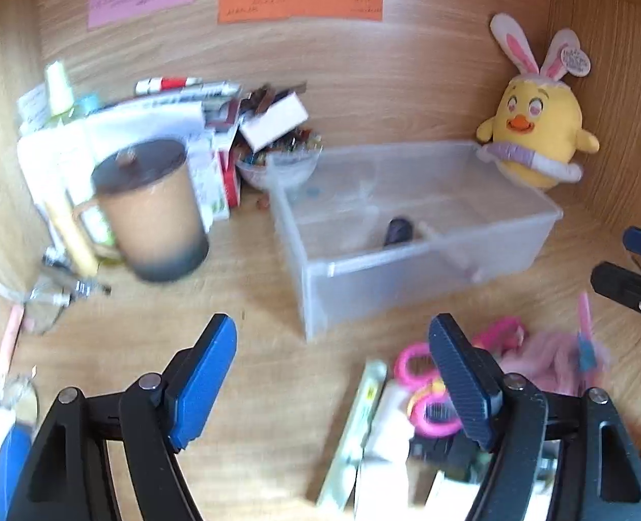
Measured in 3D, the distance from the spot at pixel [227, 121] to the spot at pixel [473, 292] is 11 inches.
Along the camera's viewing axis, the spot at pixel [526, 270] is 11 inches out.
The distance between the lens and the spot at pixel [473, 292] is 11 inches.
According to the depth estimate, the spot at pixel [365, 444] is 6 inches from the camera.
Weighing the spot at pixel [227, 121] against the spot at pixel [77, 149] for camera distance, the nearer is the spot at pixel [77, 149].
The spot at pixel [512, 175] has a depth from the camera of 11 inches.
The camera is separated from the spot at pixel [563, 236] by 13 inches.
